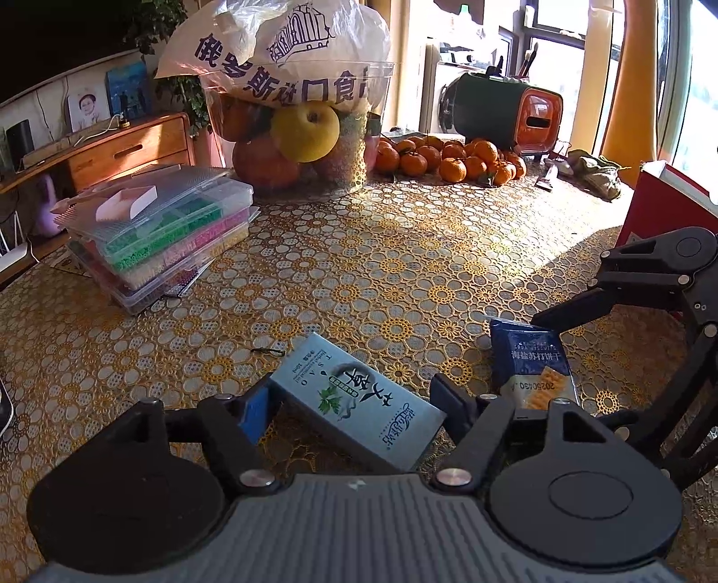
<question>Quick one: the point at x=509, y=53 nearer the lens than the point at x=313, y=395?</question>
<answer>no</answer>
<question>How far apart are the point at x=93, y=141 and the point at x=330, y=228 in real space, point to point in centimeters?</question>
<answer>121.8</answer>
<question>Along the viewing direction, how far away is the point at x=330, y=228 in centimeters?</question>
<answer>29.2</answer>
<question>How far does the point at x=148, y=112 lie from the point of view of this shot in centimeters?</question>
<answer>113.8</answer>
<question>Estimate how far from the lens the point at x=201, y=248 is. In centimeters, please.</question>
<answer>23.7</answer>
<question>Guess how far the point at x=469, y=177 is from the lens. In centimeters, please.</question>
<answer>40.6</answer>
